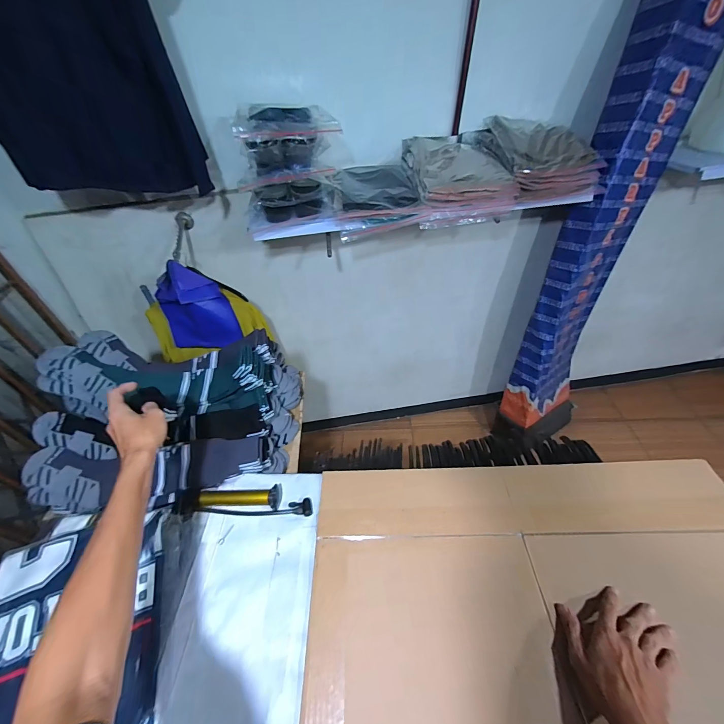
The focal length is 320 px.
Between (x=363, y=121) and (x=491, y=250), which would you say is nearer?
(x=363, y=121)

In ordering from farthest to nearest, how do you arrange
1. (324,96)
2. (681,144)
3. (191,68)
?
(681,144), (324,96), (191,68)

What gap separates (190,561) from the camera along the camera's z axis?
55.5cm

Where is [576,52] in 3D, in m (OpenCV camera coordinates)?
(0.720, -1.043, 1.080)

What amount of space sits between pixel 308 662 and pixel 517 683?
0.289m

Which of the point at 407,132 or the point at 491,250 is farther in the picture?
the point at 491,250

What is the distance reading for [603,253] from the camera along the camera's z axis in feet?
4.159

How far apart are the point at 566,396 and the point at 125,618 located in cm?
192.1

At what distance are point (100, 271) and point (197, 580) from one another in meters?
1.309

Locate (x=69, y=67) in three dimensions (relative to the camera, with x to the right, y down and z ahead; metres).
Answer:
(-0.684, -0.689, 0.750)

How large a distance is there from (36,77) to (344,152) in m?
0.841

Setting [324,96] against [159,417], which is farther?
[324,96]

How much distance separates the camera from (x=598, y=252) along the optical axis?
4.068 ft

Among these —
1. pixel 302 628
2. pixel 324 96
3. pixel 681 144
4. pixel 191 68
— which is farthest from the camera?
pixel 681 144

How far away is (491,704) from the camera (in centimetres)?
42.2

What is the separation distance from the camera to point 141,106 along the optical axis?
808 millimetres

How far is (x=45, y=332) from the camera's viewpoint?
4.752 feet

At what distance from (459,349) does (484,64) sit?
1.189 metres

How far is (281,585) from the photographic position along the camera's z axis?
538 mm

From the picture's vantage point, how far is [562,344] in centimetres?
150.2

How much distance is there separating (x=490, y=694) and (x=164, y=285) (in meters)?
1.214

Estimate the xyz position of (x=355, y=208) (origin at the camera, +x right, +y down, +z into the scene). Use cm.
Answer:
(-2.0, -48.1, 100.5)

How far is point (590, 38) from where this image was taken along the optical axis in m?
1.061
